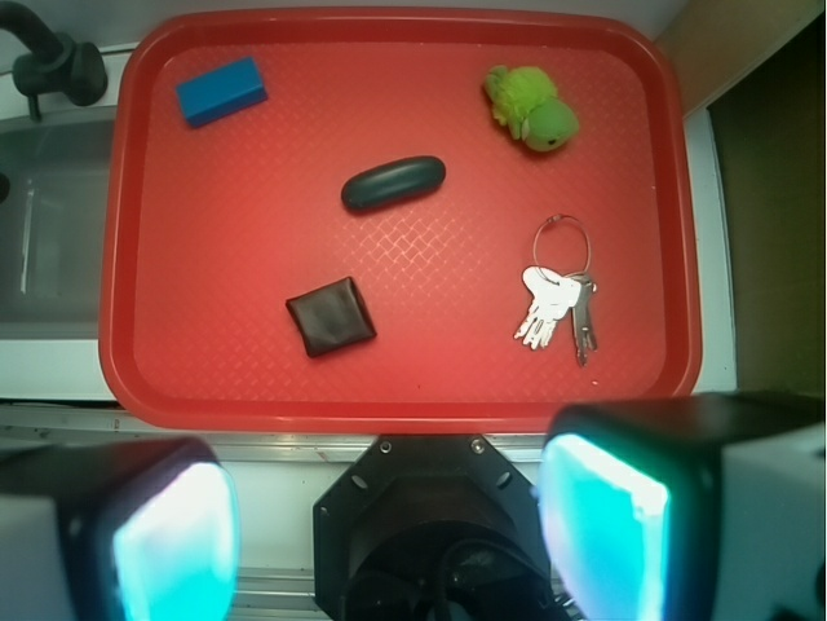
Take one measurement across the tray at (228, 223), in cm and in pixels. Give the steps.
Actual span ~ 41.4 cm
Edges: (107, 221), (691, 221)
Apparent span = 691 - 107 = 584 px
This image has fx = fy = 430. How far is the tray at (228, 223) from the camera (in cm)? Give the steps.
Depth = focal length * actual span / apparent span = 430 * 41.4 / 584 = 30.5 cm
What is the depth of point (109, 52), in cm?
32.0
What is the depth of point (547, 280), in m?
0.300
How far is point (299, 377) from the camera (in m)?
0.295
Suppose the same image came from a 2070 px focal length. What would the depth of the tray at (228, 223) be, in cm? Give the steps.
Depth = focal length * actual span / apparent span = 2070 * 41.4 / 584 = 146.7 cm
